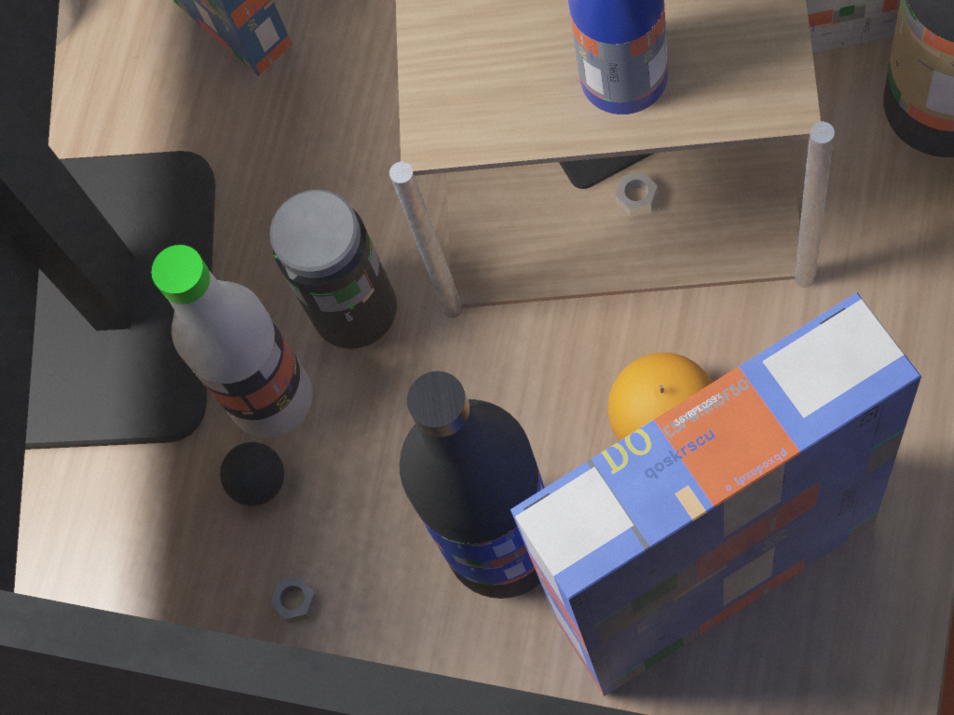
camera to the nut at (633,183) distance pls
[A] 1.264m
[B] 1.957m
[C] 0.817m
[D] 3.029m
A
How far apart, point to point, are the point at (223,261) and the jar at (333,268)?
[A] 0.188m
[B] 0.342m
A
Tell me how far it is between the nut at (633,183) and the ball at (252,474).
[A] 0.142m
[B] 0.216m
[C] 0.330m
C
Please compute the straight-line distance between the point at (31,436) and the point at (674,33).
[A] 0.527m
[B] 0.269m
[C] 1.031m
A
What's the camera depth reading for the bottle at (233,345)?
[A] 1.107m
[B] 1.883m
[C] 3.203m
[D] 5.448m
A
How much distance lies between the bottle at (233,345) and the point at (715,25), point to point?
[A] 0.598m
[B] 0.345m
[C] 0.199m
B
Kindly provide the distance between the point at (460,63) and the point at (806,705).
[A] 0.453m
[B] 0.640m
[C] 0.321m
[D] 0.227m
A
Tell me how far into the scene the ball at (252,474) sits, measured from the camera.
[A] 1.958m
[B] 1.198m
B
